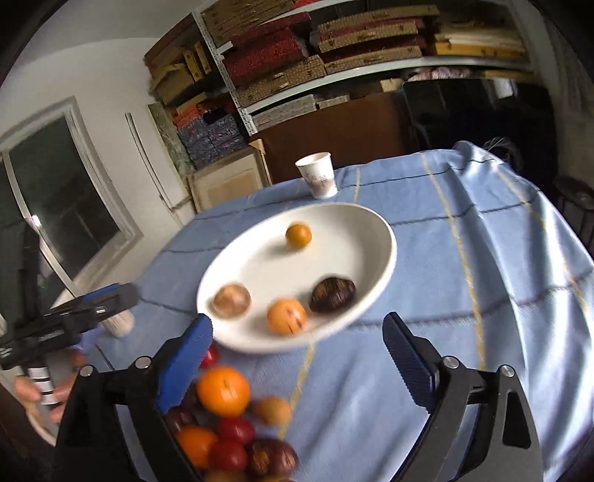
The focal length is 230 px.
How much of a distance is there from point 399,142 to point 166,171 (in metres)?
1.540

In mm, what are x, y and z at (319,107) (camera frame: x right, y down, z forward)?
(117, -833, 1119)

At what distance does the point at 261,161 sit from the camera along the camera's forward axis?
4.213ft

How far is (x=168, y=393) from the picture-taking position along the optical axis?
6.2 centimetres

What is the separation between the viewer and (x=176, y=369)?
2.81 inches

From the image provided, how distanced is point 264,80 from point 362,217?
3.944 ft

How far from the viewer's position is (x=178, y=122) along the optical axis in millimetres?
1381

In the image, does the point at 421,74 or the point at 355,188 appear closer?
the point at 355,188

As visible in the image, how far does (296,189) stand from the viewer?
1.843 ft

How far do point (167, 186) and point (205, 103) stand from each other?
2.309 feet

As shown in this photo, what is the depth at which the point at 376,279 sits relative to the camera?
0.210m

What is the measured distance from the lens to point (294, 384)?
7.17 inches

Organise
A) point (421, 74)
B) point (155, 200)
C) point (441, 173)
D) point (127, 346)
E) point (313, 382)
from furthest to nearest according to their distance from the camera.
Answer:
point (155, 200)
point (421, 74)
point (441, 173)
point (127, 346)
point (313, 382)

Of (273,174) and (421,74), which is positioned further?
(273,174)

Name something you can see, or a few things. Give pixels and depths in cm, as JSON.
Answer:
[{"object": "orange fruit", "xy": [298, 234], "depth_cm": 32.1}, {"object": "tan round fruit", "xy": [231, 299], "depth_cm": 25.0}, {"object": "paper cup", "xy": [317, 174], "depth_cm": 43.3}, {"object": "white plate", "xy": [375, 230], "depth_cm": 27.4}, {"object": "dark brown fruit", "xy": [332, 294], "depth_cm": 21.4}]

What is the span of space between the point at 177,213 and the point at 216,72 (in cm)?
106.4

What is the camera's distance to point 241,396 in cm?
16.3

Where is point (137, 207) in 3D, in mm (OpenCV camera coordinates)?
(-1060, -300, 1217)
